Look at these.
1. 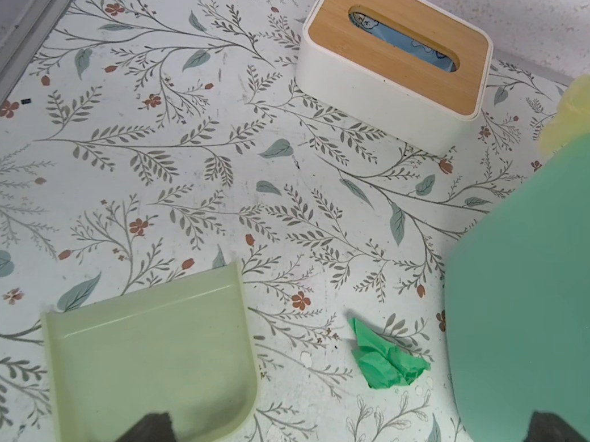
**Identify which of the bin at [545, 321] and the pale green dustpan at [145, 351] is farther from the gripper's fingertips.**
the pale green dustpan

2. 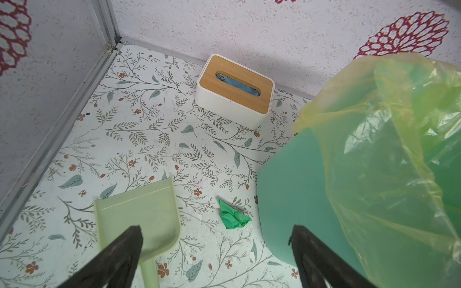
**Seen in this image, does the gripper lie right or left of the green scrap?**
left

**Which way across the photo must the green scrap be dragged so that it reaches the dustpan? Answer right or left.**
left

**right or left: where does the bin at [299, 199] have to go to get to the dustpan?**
left

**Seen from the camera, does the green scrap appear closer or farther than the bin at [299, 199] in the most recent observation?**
farther

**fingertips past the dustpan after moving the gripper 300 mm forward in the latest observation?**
yes

